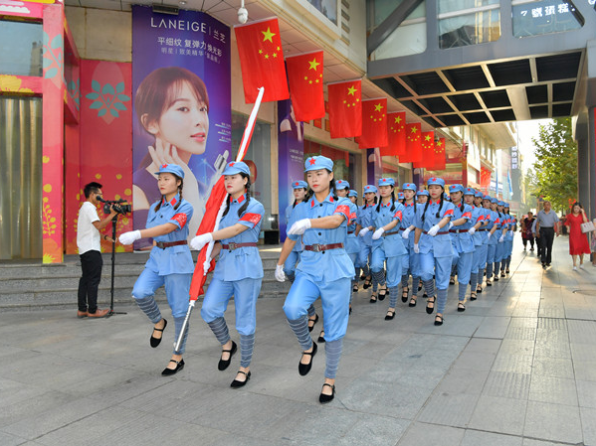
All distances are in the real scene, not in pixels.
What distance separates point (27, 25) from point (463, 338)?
1048 cm

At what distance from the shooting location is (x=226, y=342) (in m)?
4.70

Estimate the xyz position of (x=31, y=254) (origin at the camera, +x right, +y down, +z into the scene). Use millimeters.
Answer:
(-6368, 761, 10865)

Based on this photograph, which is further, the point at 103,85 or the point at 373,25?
the point at 373,25

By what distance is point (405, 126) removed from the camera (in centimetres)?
2285

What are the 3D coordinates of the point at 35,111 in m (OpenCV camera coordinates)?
(-6.23, -2.64, 10.80)

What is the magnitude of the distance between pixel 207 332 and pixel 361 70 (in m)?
13.4

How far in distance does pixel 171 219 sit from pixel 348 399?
248 centimetres

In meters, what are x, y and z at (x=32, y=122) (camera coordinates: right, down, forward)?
(-6.30, -2.38, 10.80)

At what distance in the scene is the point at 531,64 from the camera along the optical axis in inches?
643

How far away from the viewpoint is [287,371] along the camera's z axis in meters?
4.60

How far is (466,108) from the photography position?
22518 mm

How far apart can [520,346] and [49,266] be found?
803cm

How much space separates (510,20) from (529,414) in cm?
1573

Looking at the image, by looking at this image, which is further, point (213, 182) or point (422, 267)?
point (213, 182)

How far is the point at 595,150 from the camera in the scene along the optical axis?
51.0 feet

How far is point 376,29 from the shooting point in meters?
17.6

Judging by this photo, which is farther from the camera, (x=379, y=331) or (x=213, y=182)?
(x=213, y=182)

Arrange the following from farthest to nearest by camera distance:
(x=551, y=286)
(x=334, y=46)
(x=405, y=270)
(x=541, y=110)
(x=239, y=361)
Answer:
(x=541, y=110), (x=334, y=46), (x=551, y=286), (x=405, y=270), (x=239, y=361)

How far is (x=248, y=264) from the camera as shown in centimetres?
432

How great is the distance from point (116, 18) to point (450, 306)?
1078 cm

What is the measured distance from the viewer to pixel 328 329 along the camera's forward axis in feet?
12.6

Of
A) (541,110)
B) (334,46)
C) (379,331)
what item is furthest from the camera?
(541,110)
